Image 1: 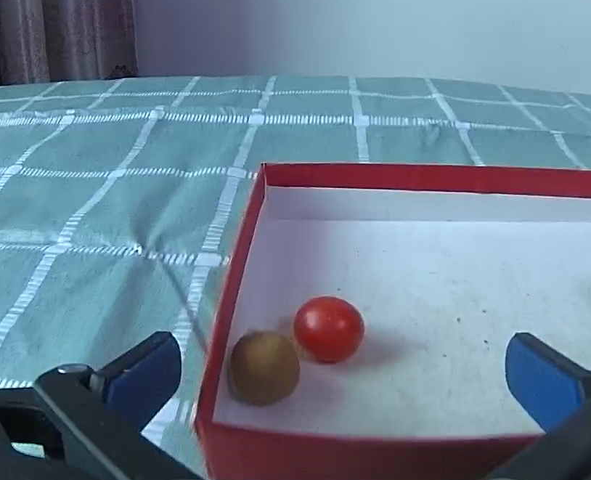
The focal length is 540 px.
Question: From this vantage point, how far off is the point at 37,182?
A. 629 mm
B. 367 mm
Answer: B

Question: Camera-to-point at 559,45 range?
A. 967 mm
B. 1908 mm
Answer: A

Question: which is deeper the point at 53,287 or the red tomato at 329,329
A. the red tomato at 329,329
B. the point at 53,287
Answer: B

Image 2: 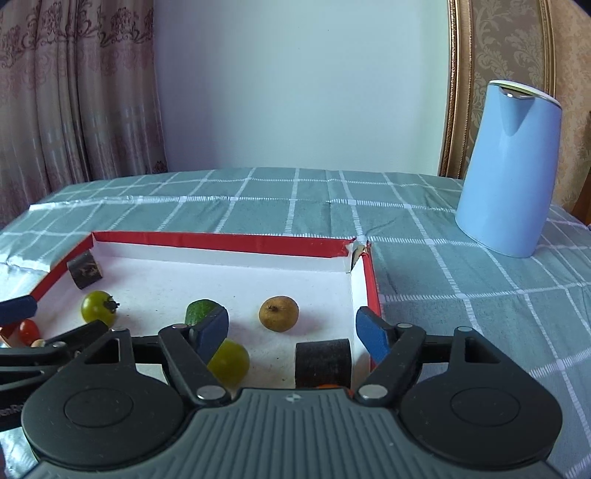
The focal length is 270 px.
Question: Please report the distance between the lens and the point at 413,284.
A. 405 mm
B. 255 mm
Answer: B

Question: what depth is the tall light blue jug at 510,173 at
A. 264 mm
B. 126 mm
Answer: A

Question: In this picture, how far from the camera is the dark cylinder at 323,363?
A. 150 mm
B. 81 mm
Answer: A

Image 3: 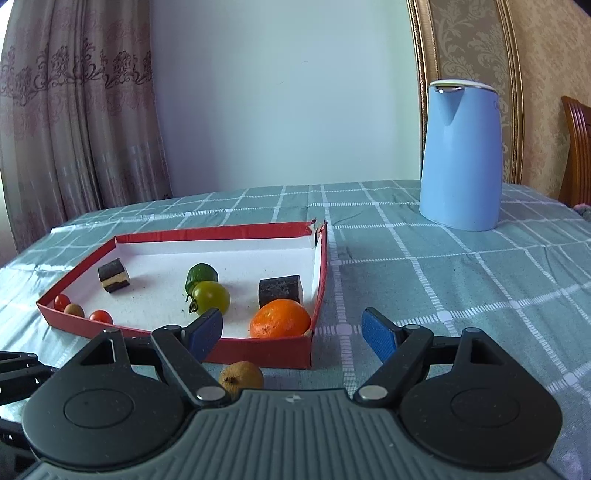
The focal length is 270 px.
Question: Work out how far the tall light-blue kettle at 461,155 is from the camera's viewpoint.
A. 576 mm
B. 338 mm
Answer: B

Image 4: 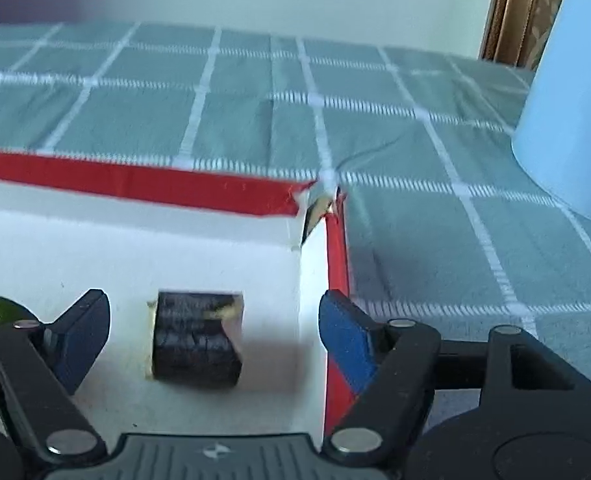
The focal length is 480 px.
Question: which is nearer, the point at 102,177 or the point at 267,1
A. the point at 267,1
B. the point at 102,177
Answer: B

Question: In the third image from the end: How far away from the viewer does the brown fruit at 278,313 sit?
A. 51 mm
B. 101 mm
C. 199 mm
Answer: C

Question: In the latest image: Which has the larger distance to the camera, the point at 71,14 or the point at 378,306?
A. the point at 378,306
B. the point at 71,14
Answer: B

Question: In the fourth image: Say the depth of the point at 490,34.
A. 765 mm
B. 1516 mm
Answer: A

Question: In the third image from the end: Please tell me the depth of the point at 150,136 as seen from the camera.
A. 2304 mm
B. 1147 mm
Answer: B

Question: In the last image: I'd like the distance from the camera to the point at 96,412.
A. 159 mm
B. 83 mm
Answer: A

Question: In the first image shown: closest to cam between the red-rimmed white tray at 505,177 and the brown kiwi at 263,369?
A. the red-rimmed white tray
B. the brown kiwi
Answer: B

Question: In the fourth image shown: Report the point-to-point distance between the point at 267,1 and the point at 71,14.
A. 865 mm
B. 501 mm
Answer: B

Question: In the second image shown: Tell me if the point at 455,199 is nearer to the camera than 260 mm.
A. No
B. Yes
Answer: A

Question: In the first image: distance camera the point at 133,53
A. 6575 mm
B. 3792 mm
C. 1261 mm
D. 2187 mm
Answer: C

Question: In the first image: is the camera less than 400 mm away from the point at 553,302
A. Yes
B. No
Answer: A

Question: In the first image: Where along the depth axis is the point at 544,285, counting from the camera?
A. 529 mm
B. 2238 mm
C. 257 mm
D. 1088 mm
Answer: C

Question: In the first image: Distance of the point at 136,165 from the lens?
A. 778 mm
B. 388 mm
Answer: B

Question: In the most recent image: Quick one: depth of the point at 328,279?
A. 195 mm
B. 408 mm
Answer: A

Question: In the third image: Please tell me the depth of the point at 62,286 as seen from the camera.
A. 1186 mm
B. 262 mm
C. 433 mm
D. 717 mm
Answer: B

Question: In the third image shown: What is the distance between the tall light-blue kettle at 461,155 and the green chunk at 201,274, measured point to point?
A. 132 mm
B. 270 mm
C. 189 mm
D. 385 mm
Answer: D

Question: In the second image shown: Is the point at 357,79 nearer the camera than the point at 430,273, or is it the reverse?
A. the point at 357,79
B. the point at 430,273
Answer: B

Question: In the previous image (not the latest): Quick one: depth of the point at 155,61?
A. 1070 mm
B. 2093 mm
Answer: A

